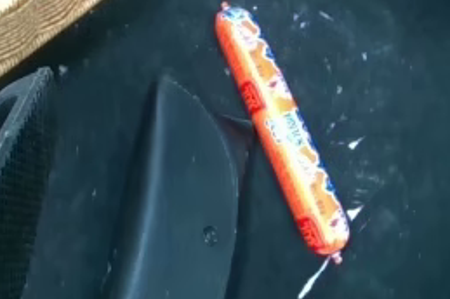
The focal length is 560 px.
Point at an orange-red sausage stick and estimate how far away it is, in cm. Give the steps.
Position in the image: (271, 106)
Opposite edges: (262, 141), (303, 122)
Size in the image = √((303 − 262)² + (141 − 122)²) = 45 px
Real size ≈ 2.7 cm
Depth = focal length × real size / size in the image = 560 × 2.7 / 45 = 33.6 cm
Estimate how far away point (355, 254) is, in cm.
33.9
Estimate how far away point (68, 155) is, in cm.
33.0
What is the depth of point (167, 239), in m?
0.286
